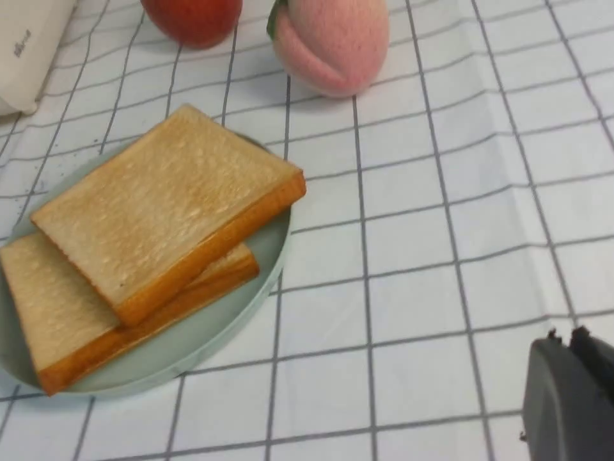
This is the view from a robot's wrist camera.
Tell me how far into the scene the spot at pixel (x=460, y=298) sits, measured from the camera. 27.7 cm
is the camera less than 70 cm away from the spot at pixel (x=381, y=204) yes
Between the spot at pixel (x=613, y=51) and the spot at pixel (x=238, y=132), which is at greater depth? the spot at pixel (x=238, y=132)
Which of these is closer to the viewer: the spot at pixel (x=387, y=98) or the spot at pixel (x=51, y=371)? the spot at pixel (x=51, y=371)
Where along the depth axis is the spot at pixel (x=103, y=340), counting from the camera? 28.4 cm
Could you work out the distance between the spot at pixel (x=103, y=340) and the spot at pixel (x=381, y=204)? 16.2 cm
